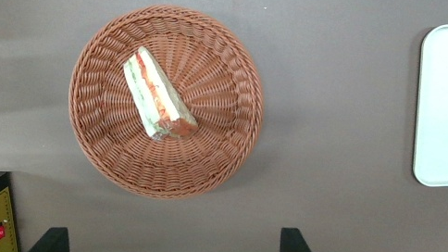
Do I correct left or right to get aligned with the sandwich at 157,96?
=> Left
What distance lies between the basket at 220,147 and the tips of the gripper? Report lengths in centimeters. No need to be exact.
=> Approx. 42 cm
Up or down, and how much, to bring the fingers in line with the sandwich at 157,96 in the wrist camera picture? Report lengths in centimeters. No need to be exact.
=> 3 cm up
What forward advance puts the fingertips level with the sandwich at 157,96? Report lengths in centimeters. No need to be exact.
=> Approx. 34 cm
